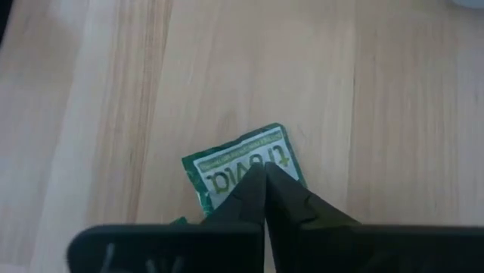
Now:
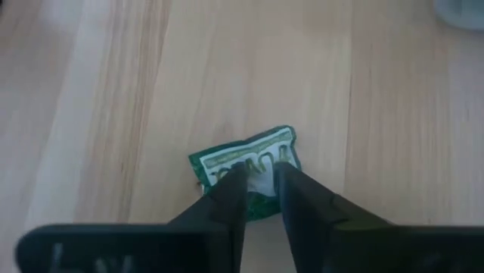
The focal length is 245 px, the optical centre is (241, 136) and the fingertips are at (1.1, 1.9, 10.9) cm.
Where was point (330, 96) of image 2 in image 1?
[333, 91]
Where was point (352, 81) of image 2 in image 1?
[356, 73]
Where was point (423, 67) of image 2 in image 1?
[430, 54]
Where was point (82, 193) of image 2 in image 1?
[94, 193]
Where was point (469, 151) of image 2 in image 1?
[476, 141]
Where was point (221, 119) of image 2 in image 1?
[225, 115]
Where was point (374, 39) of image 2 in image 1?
[379, 29]
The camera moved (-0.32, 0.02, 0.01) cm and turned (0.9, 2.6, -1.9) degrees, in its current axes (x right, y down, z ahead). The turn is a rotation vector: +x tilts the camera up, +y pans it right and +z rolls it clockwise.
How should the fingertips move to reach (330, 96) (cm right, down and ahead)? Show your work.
Same point in image 1: (333, 91)
Lens distortion: small
Corrected for the turn = (333, 91) rotated by (-0.9, -2.6, 1.9) degrees = (322, 98)
Disparity in x = 322 - 330 = -8 px, too small to triangulate
Depth: about 10.5 cm
Right of the camera = (x - centre x) * depth / focal length = (330 - 241) * 10.5 / 245 = 3.8 cm
Down from the camera = (y - centre y) * depth / focal length = (96 - 136) * 10.5 / 245 = -1.7 cm
From the fingertips = (right, down, depth) - fingertips = (3.8, -1.7, 10.5) - (1.1, 1.9, 10.9) = (2.7, -3.6, -0.4) cm
Between the fingers? no
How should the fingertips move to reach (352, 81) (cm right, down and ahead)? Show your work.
Same point in image 1: (356, 73)
Lens distortion: small
Corrected for the turn = (356, 73) rotated by (-0.9, -2.6, 1.9) degrees = (344, 82)
Disparity in x = 344 - 352 = -8 px, too small to triangulate
Depth: about 10.6 cm
Right of the camera = (x - centre x) * depth / focal length = (352 - 241) * 10.6 / 245 = 4.8 cm
Down from the camera = (y - centre y) * depth / focal length = (81 - 136) * 10.6 / 245 = -2.4 cm
From the fingertips = (right, down, depth) - fingertips = (4.8, -2.4, 10.6) - (1.1, 1.9, 10.9) = (3.7, -4.3, -0.3) cm
Between the fingers? no
